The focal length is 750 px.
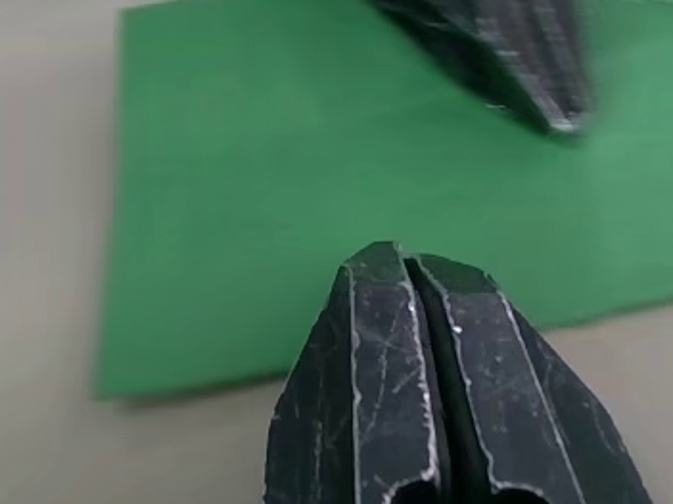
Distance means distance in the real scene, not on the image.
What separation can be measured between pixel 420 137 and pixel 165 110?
4.8 centimetres

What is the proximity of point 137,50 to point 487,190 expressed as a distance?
2.95 inches

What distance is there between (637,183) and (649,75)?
2.2 centimetres

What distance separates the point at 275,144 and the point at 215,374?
0.136 feet

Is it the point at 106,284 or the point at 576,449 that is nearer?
the point at 576,449

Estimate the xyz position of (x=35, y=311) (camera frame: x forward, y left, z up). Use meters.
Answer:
(0.122, 0.048, -0.009)

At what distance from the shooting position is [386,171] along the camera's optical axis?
12.1cm

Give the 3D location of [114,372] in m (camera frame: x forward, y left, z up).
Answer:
(0.112, 0.032, -0.017)

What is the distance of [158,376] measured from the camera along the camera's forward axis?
110 mm

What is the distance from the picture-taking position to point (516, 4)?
0.105 meters

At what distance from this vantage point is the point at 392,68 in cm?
13.1

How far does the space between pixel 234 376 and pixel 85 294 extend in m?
0.032

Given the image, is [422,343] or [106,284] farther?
[106,284]

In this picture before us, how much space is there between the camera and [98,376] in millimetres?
112

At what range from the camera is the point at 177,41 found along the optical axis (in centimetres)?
14.4

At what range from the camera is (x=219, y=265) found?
0.117 metres

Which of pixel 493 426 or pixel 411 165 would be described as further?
pixel 411 165

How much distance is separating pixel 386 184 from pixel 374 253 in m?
0.033

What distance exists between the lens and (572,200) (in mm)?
111

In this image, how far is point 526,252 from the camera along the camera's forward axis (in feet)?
0.355

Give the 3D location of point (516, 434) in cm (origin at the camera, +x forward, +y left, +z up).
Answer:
(6.4, -1.5, -1.5)
